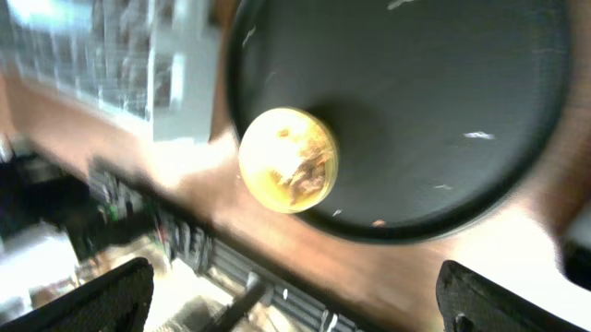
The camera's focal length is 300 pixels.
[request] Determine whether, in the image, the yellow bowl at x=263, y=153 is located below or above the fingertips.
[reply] above
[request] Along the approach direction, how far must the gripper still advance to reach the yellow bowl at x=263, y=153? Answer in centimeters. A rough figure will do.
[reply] 30
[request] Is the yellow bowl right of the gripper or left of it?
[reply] left
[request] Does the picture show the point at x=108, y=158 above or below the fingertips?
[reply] above
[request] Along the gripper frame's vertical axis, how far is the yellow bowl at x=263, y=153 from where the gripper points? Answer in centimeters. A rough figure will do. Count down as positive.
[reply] 8
